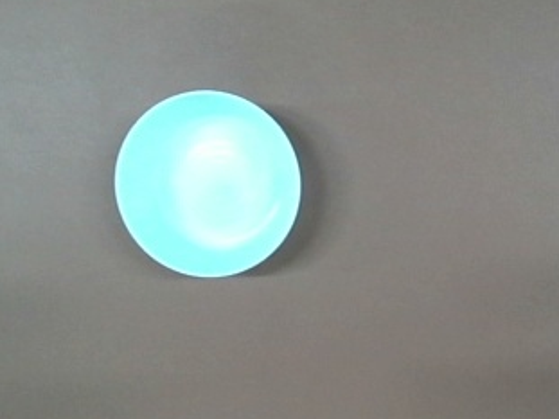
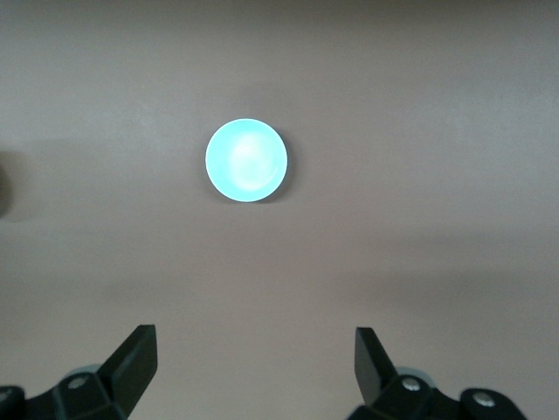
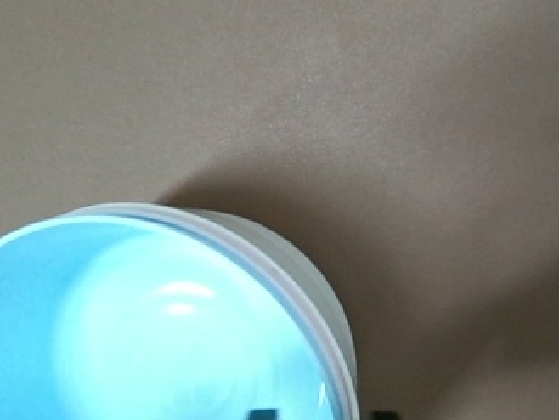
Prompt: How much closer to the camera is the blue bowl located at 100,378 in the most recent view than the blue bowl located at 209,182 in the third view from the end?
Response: 264 millimetres

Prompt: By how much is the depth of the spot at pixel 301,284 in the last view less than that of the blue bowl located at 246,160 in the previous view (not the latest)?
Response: 345 millimetres

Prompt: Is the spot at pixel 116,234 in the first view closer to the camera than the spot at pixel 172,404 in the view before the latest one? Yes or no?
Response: yes

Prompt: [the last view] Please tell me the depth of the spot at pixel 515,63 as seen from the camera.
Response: 181 millimetres

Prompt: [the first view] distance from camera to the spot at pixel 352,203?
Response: 485 millimetres

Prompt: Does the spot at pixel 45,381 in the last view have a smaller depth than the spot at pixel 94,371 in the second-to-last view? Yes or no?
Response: no

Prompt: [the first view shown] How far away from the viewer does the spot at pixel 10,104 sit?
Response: 510 millimetres

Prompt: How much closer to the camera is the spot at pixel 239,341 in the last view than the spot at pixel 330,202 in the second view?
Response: 324 millimetres

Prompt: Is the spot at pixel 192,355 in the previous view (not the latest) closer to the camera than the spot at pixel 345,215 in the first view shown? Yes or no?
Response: no

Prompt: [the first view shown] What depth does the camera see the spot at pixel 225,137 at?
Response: 482 millimetres

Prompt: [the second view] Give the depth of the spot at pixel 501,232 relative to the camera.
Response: 522 millimetres

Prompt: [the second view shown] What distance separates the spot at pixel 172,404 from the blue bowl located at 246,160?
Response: 447 millimetres

